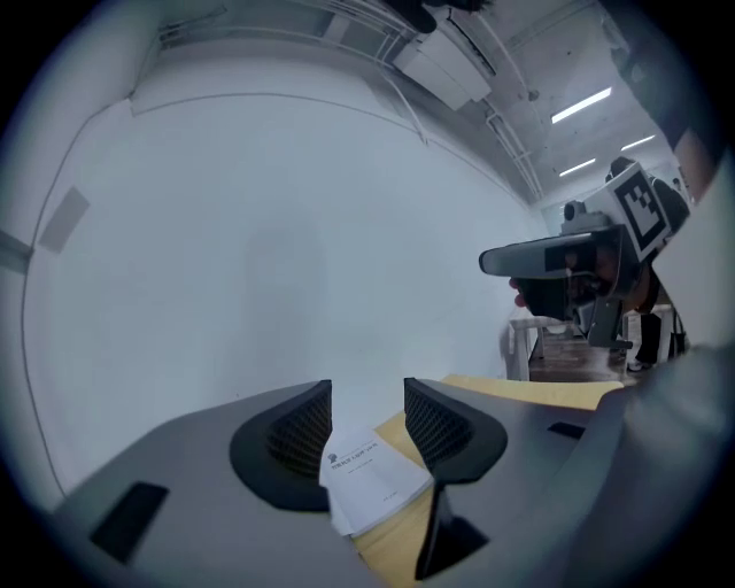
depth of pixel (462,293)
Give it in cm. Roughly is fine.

83 cm

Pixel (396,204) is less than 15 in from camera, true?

Nope

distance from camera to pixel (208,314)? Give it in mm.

326 mm

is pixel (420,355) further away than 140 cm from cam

Nope

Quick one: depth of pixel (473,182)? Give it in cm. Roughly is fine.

130 cm

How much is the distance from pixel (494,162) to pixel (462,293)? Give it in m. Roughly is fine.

3.19 m

